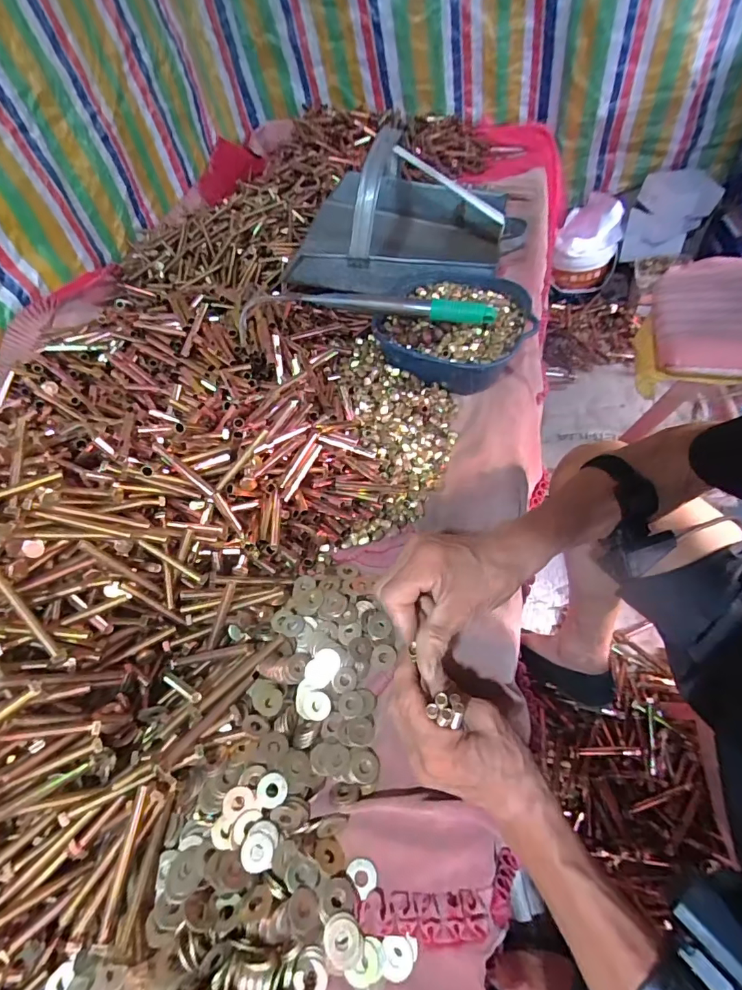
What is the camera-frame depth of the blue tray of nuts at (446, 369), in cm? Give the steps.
Edge pixels: (372, 324), (538, 324)
Real size across the view ~ 25.4 cm
Size in pixels = 538 - 372 = 166 px
Focal length ~ 460 px
Distance = focal length * real size / size in pixels = 460 * 25.4 / 166 = 70.4 cm
